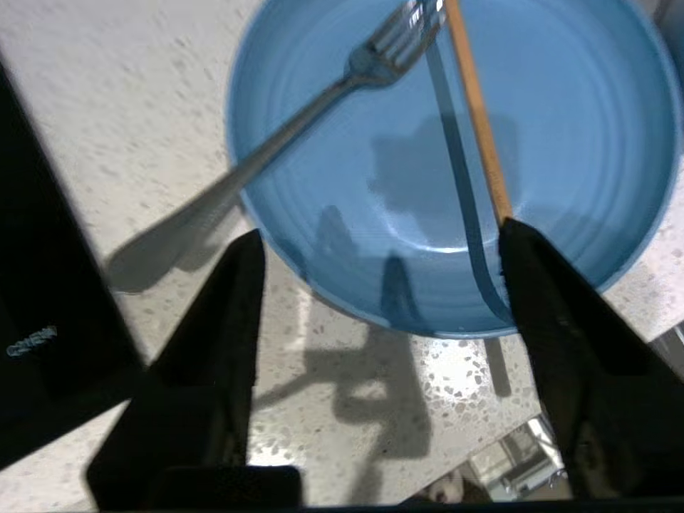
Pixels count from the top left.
[request] Say the depth of the chopstick located at (477, 114). Report lengths in mm. Return JSON.
[reply] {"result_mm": 203}
[request] Of the fork located at (289, 130) and pixel (115, 70), which sits deeper in the scene? Return JSON.
[reply] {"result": "pixel (115, 70)"}
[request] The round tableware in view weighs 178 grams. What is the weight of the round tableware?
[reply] The round tableware weighs 178 grams.
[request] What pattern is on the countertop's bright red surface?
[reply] It's whitish, with speckles
[request] Estimate depth: pixel (282, 164). Report lengths in mm. Return JSON.
[reply] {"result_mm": 222}
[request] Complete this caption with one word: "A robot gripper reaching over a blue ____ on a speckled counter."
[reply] Plate
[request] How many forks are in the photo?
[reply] Just one
